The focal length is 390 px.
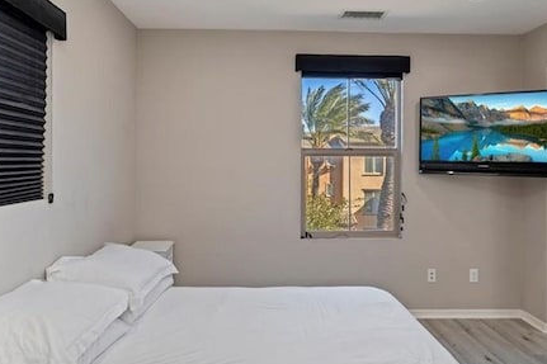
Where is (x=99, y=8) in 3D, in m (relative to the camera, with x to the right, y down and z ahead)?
(-1.21, -1.22, 2.62)

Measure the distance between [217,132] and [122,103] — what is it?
0.85 metres

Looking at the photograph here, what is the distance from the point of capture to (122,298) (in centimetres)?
187

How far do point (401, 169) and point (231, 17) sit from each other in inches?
80.9

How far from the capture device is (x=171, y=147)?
3547mm

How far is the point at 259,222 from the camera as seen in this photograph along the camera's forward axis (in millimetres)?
3625

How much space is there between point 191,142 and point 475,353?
9.23ft

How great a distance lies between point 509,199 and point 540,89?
103 centimetres

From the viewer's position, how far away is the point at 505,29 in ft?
11.4

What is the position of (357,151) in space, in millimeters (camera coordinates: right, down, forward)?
(793, -299, 3732)

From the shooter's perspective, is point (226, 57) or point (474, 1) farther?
point (226, 57)

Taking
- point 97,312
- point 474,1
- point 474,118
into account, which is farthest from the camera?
point 474,118

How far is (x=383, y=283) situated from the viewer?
3.72m

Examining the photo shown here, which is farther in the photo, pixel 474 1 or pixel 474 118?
pixel 474 118

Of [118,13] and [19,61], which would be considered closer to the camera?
[19,61]

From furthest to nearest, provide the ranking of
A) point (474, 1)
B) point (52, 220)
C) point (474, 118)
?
point (474, 118) → point (474, 1) → point (52, 220)

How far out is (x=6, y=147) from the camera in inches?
68.6

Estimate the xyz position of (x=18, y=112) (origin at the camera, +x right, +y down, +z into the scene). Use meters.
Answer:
(-1.20, -0.33, 1.80)

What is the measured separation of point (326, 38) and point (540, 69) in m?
1.89

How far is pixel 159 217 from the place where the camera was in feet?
11.7

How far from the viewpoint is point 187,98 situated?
3.51m

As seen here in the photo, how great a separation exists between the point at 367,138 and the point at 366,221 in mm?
781

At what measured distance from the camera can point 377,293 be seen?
2591 mm
